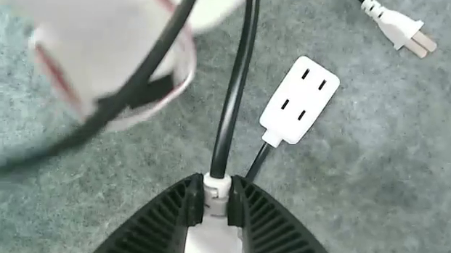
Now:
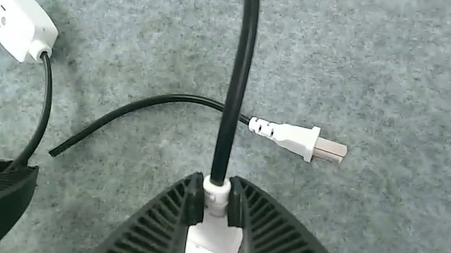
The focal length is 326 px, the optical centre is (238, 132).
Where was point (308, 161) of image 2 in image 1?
[397, 49]
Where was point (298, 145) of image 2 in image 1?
[399, 31]
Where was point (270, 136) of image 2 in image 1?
[377, 18]
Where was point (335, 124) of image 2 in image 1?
[429, 25]
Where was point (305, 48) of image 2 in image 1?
out of view
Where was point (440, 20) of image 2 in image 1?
out of view
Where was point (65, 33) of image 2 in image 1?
out of view
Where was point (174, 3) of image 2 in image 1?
out of view
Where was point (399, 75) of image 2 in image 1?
out of view
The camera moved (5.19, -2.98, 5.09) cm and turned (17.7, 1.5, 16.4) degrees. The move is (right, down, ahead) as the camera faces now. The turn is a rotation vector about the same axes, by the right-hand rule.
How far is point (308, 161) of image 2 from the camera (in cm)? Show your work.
In image 1: (397, 49)
Lens distortion: small
Without the rotation = (397, 49) rotated by (-17.7, -1.5, -16.4) degrees = (365, 113)
Shift in x = 365 - 308 = 57 px
Pixels from centre = 365 - 238 = 127 px
Depth = (focal length * move right - pixels from centre * move ahead) / shift = (326 * 5.19 - 127 * 5.09) / 57 = (1691.94 - 646.43) / 57 = 1045.51 / 57 = 18.3 cm
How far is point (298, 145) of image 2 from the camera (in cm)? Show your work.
In image 1: (399, 31)
Lens distortion: small
Without the rotation = (399, 31) rotated by (-17.7, -1.5, -16.4) degrees = (360, 97)
Shift in x = 360 - 298 = 62 px
Pixels from centre = 360 - 238 = 122 px
Depth = (focal length * move right - pixels from centre * move ahead) / shift = (326 * 5.19 - 122 * 5.09) / 62 = (1691.94 - 620.98) / 62 = 1070.96 / 62 = 17.3 cm
